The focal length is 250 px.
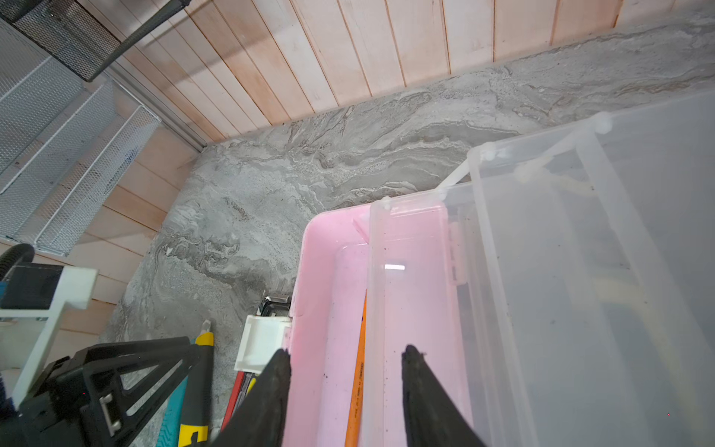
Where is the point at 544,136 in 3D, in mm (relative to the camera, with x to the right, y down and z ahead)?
(123, -47, 150)

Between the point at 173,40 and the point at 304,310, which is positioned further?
the point at 173,40

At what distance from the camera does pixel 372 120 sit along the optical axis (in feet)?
1.445

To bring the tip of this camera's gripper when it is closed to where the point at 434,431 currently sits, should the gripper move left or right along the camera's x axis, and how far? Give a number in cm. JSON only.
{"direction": "right", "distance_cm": 2.5}

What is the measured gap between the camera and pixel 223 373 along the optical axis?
0.339m

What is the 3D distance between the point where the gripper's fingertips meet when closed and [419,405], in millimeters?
33

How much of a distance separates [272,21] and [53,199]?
0.534m

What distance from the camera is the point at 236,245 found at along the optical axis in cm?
45.3

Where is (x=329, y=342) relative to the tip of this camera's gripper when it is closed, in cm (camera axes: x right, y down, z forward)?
(-1.1, 8.2, 19.3)

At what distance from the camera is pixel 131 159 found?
1.818 feet

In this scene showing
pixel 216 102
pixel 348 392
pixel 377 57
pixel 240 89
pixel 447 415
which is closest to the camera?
pixel 447 415

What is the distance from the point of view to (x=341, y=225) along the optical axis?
0.979 feet

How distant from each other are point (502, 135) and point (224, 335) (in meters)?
0.460

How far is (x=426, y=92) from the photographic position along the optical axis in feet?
1.343

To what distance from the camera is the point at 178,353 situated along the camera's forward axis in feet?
0.737

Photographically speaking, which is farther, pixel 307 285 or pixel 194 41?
pixel 194 41

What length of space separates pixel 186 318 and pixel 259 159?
322 millimetres

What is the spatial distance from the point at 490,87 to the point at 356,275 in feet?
1.025

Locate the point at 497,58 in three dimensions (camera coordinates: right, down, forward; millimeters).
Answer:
(251, -240, 397)

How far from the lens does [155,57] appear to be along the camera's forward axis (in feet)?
1.857

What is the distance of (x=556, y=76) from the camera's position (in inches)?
12.43

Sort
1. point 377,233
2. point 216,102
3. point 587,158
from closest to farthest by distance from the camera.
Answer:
point 587,158 → point 377,233 → point 216,102

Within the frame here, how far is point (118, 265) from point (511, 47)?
91.5 cm

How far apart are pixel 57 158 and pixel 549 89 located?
33.81 inches

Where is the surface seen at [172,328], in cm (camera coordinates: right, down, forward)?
(-28.8, 17.6, 43.1)

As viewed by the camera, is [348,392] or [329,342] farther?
[329,342]

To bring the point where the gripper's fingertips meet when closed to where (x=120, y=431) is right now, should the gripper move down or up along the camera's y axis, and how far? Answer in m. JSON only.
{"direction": "down", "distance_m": 0.094}
